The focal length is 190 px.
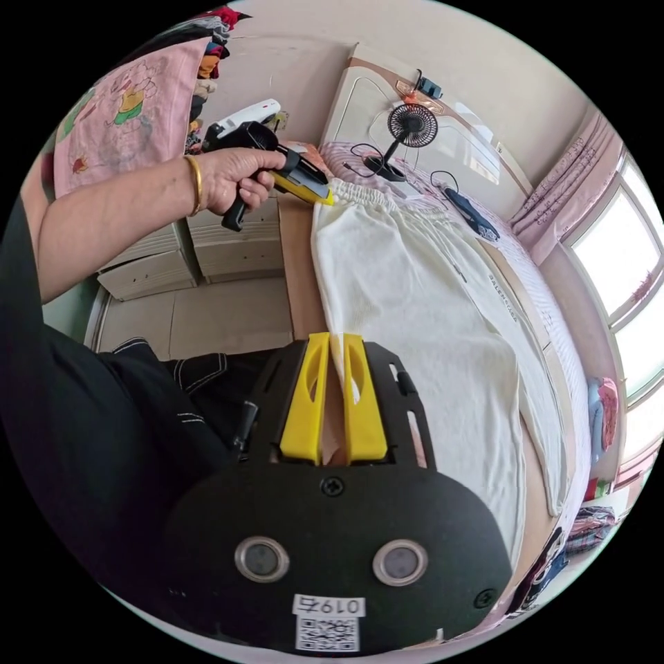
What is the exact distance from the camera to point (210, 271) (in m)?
0.843

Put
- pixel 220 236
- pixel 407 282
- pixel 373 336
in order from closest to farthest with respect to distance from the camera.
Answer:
1. pixel 373 336
2. pixel 407 282
3. pixel 220 236

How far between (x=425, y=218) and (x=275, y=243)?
637mm

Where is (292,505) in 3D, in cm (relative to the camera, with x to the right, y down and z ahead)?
(-1.1, 4.5, 3.9)

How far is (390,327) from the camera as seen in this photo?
0.278 meters

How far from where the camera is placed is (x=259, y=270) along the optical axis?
0.950 metres

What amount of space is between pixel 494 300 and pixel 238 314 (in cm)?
104.7

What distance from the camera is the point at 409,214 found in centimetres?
42.5

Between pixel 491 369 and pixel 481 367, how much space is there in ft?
0.091

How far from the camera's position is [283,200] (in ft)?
1.149

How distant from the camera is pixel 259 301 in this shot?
951 millimetres

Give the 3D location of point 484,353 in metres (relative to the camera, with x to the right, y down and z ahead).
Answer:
(0.287, 0.033, 0.308)

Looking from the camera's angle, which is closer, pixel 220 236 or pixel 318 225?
pixel 318 225

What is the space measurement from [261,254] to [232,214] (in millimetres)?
699

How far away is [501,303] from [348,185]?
0.546m

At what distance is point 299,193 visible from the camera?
0.288 meters

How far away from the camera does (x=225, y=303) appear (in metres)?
0.899

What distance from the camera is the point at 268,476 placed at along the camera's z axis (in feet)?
0.150

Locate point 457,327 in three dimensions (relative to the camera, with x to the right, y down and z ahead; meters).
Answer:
(0.228, -0.016, 0.320)

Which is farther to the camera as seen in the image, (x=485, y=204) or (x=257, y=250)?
(x=485, y=204)

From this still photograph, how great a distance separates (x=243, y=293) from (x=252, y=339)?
10.63 inches

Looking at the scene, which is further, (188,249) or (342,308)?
(188,249)

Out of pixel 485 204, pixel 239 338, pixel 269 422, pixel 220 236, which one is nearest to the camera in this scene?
pixel 269 422
